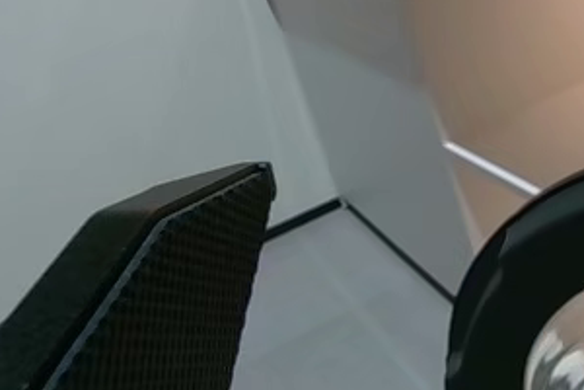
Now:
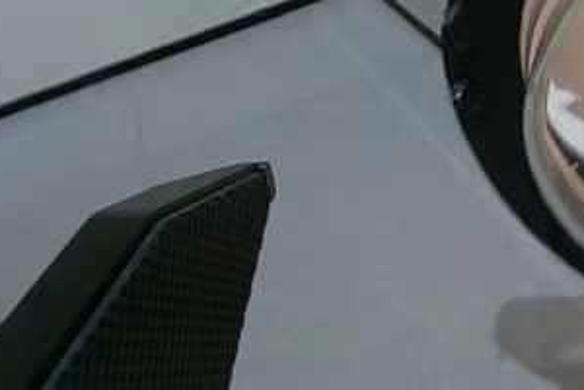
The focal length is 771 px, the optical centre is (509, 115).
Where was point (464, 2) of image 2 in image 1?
[465, 359]
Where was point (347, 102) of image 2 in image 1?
[334, 345]
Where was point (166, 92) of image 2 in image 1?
hidden
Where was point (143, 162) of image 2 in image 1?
out of view
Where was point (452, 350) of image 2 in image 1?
out of view
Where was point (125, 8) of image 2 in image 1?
hidden
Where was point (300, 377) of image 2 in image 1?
out of view
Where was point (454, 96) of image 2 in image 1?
out of view
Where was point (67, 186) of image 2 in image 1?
out of view
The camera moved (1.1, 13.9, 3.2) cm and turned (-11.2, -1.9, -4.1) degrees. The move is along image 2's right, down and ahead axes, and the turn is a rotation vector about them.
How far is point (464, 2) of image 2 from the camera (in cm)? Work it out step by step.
Match in image 1: (465, 359)
Lens distortion: small
Corrected for the turn = (465, 359) rotated by (11.2, 1.9, 4.1) degrees = (481, 198)
Disparity in y = 198 - 2 = 196 px
Pixels from centre = 198 - 115 = 83 px
Depth = (focal length · move down - pixels from centre · move ahead) / disparity = (771 · 13.9 - 83 · 3.2) / 196 = (10716.9 - 265.6) / 196 = 10451.3 / 196 = 53.3 cm
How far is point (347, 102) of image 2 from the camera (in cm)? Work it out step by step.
Match in image 1: (334, 345)
Lens distortion: small
Corrected for the turn = (334, 345) rotated by (11.2, 1.9, 4.1) degrees = (356, 176)
Disparity in y = 176 - 102 = 74 px
Pixels from centre = 176 - 115 = 61 px
Depth = (focal length · move down - pixels from centre · move ahead) / disparity = (771 · 13.9 - 61 · 3.2) / 74 = (10716.9 - 195.2) / 74 = 10521.7 / 74 = 142.2 cm
